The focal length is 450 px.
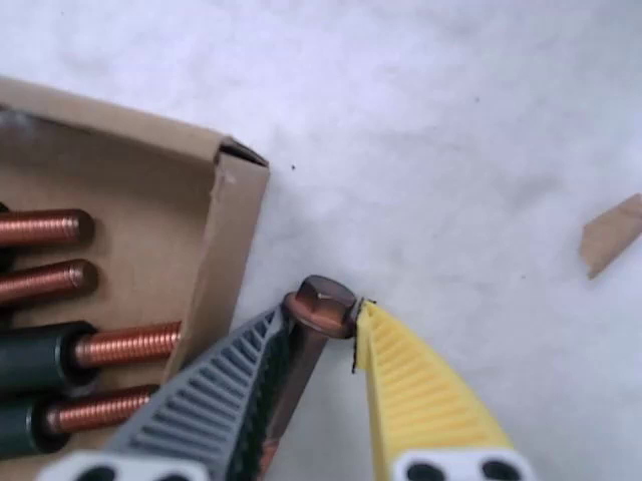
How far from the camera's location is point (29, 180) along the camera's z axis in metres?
0.15

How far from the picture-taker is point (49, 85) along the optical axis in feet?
0.48

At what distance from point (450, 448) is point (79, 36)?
15.4 cm

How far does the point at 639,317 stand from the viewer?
132 millimetres

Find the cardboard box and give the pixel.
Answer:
(226, 231)

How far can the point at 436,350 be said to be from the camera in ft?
0.47

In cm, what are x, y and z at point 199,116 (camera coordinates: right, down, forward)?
(-3.8, -4.0, 14.2)

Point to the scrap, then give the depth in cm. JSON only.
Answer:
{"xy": [613, 235], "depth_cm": 12.9}

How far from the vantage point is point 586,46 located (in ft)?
0.39

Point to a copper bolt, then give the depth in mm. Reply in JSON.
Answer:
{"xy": [319, 307], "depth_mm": 119}

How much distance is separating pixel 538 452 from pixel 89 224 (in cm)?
16.4

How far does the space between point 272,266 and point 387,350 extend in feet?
0.19

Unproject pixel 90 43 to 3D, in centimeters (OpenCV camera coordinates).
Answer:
(-7.2, -6.3, 14.3)

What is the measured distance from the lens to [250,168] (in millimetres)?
121

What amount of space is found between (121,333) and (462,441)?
112mm

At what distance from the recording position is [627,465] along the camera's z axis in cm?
14.4

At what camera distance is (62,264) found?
0.15 m
